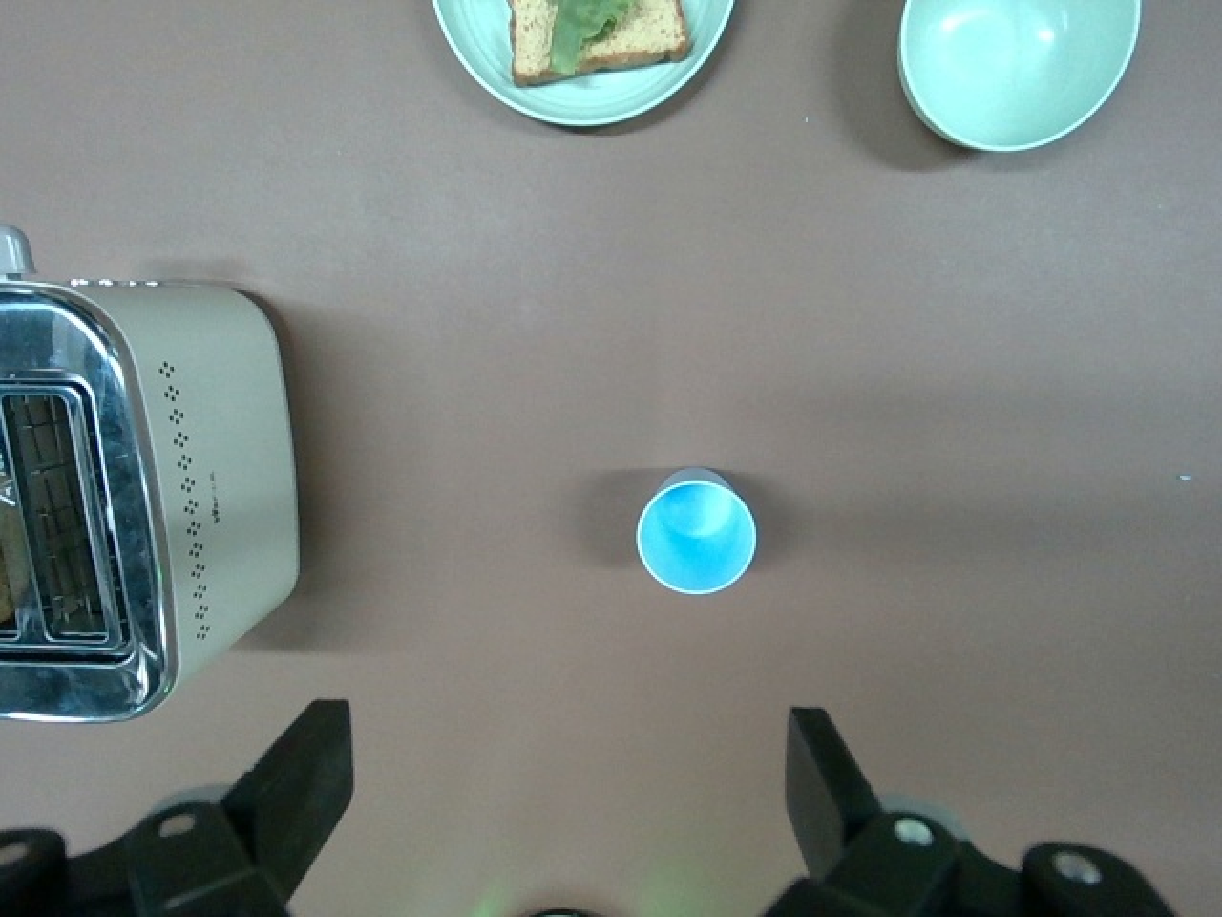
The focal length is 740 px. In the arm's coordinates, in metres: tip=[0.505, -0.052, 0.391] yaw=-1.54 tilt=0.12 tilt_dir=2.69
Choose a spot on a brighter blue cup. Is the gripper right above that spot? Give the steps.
Brighter blue cup: at (697, 535)
Where the gripper would land: (632, 448)
Offset right in the image: about 0.048 m
Offset up in the image: about -0.066 m
Image right, in the arm's axes = (cos(yaw), sin(yaw)) = (cos(-1.54), sin(-1.54)) = (0.031, -1.000)
Image up, in the arm's axes = (-sin(yaw), cos(yaw)) = (1.000, 0.031)
Move = offset right * image right + offset up * image up = 0.048 * (0.031, -1.000) + (-0.066) * (1.000, 0.031) = (-0.065, -0.050) m
New position = tip + move = (0.505, -0.052) + (-0.065, -0.050) = (0.440, -0.102) m
Distance to move = sqrt((-0.065)^2 + (-0.050)^2) = 0.082 m
Lined up (within 0.02 m)? 0.082 >= 0.02, so no
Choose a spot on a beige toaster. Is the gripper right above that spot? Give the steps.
Beige toaster: at (144, 497)
Where the gripper would land: (632, 448)
Offset right in the image: about -0.257 m
Offset up in the image: about 0.006 m, after correcting for the viewing angle (in raw pixels, the point is below the landing spot)
Image right, in the arm's axes = (cos(yaw), sin(yaw)) = (cos(-1.54), sin(-1.54)) = (0.031, -1.000)
Image up, in the arm's axes = (-sin(yaw), cos(yaw)) = (1.000, 0.031)
Move = offset right * image right + offset up * image up = -0.257 * (0.031, -1.000) + 0.006 * (1.000, 0.031) = (-0.002, 0.257) m
New position = tip + move = (0.505, -0.052) + (-0.002, 0.257) = (0.503, 0.205) m
Distance to move = sqrt((-0.002)^2 + 0.257^2) = 0.257 m
Lined up (within 0.02 m)? 0.257 >= 0.02, so no
